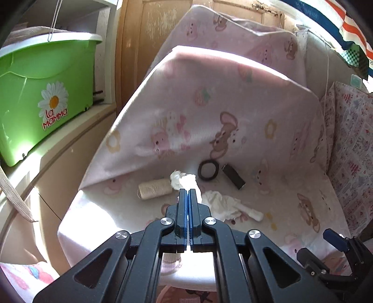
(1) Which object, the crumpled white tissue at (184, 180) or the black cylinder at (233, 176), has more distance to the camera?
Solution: The black cylinder is the farther one.
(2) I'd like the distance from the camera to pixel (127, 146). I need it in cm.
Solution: Close to 20 centimetres.
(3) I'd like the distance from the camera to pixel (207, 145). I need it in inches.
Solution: Roughly 9 inches.
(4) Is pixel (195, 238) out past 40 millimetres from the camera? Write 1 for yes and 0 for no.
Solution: 1
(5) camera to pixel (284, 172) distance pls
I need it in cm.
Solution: About 27 centimetres.
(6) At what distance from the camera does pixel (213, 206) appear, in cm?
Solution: Pixel (213, 206) sits about 18 centimetres away.
